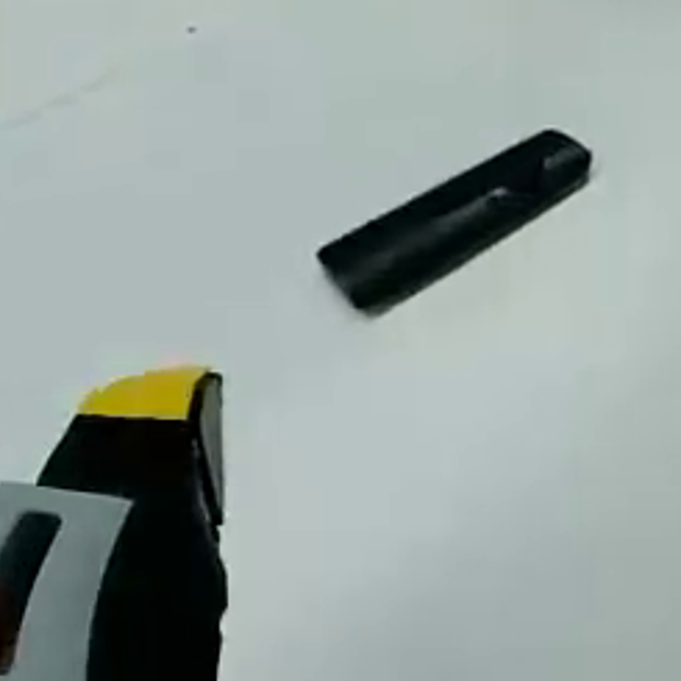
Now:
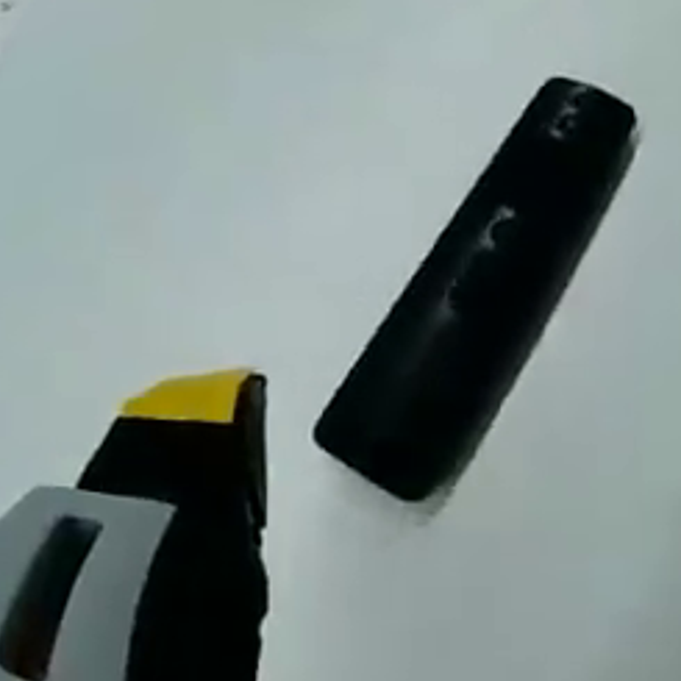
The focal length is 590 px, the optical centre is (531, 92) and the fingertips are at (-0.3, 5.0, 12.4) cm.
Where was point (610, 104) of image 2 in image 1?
[579, 150]
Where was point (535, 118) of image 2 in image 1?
[530, 146]
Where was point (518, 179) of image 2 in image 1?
[508, 172]
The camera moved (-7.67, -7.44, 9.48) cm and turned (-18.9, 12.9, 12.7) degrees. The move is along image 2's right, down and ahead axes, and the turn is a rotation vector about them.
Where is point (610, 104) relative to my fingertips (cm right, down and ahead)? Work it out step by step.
Match in image 1: (579, 150)
Lens distortion: small
With the camera's turn undone = (579, 150) rotated by (18.9, -12.9, -12.7) degrees = (435, -44)
Disparity in x = 435 - 610 = -175 px
Pixels from centre = 435 - 531 = -96 px
Depth = (focal length · move right - pixels from centre · move ahead) / disparity = (590 · (-7.67) - (-96) · 9.48) / (-175) = (-4525.3 - (-910.08)) / (-175) = -3615.22 / (-175) = 20.7 cm
Right of the camera = (x - centre x) · depth / focal length = (610 - 531) · 20.7 / 590 = 2.8 cm
Down from the camera = (y - centre y) · depth / focal length = (104 - 92) · 20.7 / 590 = 0.4 cm
From the fingertips = (right, down, depth) - fingertips = (2.8, 0.4, 20.7) - (-0.3, 5.0, 12.4) = (3.1, -4.6, 8.3) cm
Between the fingers? no
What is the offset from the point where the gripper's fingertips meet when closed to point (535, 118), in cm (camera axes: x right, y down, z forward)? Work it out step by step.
Match in image 1: (530, 146)
Lens distortion: small
With the camera's turn undone = (530, 146) rotated by (18.9, -12.9, -12.7) degrees = (383, -38)
Disparity in y = -38 - 118 = -156 px
Pixels from centre = -38 - 92 = -130 px
Depth = (focal length · move down - pixels from centre · move ahead) / disparity = (590 · (-7.44) - (-130) · 9.48) / (-156) = (-4389.6 - (-1232.4)) / (-156) = -3157.2 / (-156) = 20.2 cm
Right of the camera = (x - centre x) · depth / focal length = (535 - 531) · 20.2 / 590 = 0.1 cm
Down from the camera = (y - centre y) · depth / focal length = (118 - 92) · 20.2 / 590 = 0.9 cm
From the fingertips = (right, down, depth) - fingertips = (0.1, 0.9, 20.2) - (-0.3, 5.0, 12.4) = (0.4, -4.1, 7.8) cm
Between the fingers? no
